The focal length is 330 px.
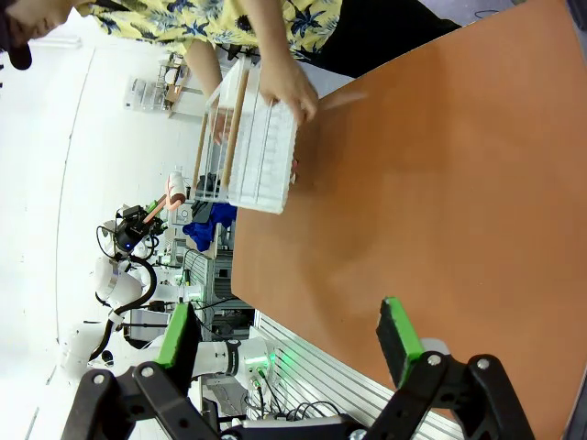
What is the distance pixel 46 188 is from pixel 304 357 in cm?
432.3

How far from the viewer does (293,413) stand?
91.0 centimetres

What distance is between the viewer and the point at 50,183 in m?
3.57

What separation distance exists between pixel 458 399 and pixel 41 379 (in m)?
5.18

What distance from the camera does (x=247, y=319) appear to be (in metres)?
2.65

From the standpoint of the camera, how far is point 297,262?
0.84 metres

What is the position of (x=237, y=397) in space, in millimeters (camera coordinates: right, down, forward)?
(-561, 1681, 2937)

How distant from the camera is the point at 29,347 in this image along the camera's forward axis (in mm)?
3323

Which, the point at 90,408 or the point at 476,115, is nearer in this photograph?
the point at 90,408

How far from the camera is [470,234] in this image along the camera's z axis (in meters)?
0.41

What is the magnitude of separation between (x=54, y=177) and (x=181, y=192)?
4.01m

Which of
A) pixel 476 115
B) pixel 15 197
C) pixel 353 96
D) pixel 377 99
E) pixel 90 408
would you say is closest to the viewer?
pixel 90 408

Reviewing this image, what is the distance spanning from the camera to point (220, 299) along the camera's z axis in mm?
2398

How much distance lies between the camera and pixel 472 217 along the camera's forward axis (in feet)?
1.35

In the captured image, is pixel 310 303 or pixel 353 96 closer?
pixel 353 96

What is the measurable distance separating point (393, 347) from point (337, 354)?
0.57 meters

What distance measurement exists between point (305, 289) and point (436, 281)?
387 millimetres

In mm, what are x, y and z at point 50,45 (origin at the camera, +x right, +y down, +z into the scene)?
(-3574, -2663, 3385)

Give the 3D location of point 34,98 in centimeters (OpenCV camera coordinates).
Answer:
(-361.3, -178.1, 334.4)

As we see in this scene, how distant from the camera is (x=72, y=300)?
3713 millimetres

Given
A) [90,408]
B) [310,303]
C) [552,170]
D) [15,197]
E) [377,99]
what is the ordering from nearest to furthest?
[90,408] → [552,170] → [377,99] → [310,303] → [15,197]

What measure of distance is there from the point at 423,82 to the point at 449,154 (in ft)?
0.49

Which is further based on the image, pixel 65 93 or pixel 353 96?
pixel 65 93
